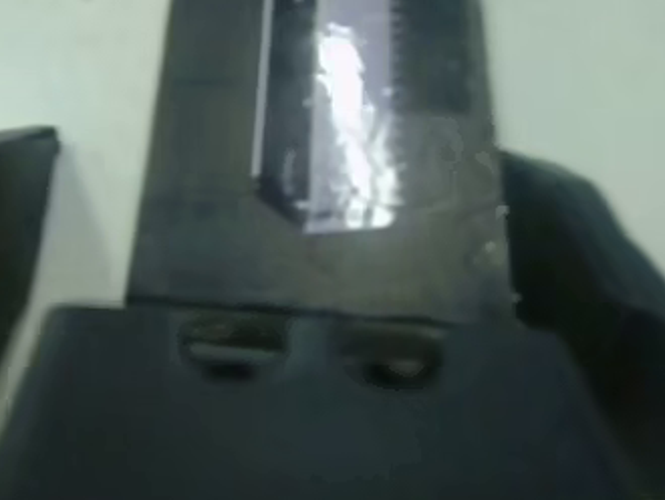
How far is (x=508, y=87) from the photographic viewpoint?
0.404 feet

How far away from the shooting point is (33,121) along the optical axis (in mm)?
109

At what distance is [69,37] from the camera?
11.4 cm

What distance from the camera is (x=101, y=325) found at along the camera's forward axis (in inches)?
2.13

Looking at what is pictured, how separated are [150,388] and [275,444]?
12 mm

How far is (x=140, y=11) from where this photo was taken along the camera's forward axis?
118 millimetres

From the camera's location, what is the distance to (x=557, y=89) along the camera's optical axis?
0.407ft

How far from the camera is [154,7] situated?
0.12 meters

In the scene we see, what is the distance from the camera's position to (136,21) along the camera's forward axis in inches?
4.62

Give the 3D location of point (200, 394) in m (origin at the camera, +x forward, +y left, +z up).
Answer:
(0.051, 0.011, -0.012)

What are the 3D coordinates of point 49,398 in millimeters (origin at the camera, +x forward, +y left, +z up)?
(49, 24, -12)

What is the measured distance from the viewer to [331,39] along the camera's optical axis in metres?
0.10

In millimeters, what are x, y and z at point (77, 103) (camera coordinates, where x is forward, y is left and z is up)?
(111, 50, 29)
